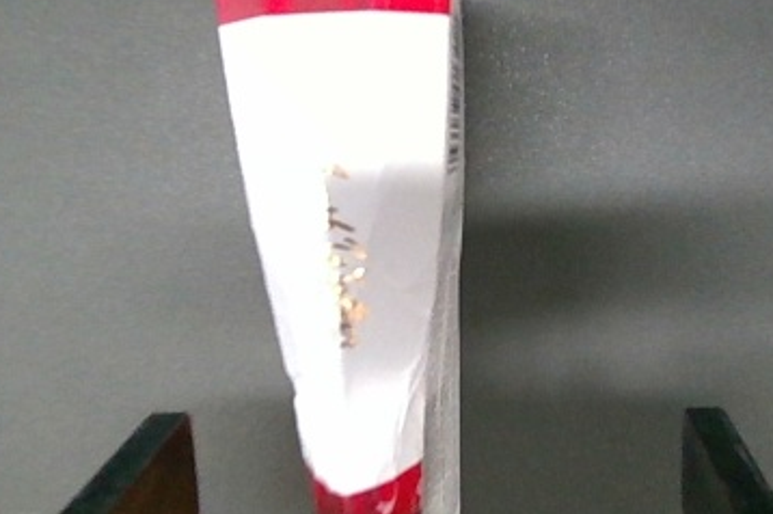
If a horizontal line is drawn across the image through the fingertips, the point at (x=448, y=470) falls below it.
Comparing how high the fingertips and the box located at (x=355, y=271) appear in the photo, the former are lower.
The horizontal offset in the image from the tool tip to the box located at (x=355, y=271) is 0.011 metres to the left.
